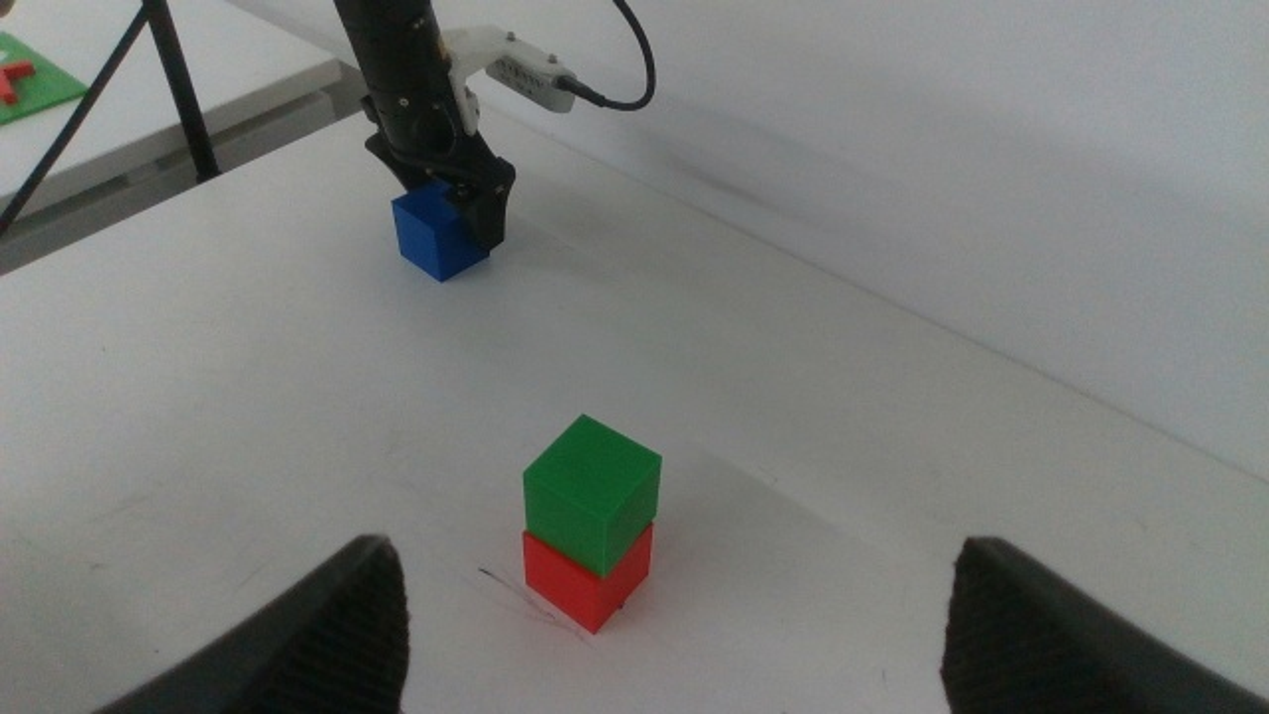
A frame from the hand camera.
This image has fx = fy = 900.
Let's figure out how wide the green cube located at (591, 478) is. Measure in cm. My estimate is 6.5 cm.
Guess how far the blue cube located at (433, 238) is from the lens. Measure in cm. The depth is 65.3 cm.
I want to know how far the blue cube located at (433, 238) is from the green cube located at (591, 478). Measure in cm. Best guess: 29.2 cm.
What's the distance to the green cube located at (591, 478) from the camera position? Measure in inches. 17.0 in, roughly.
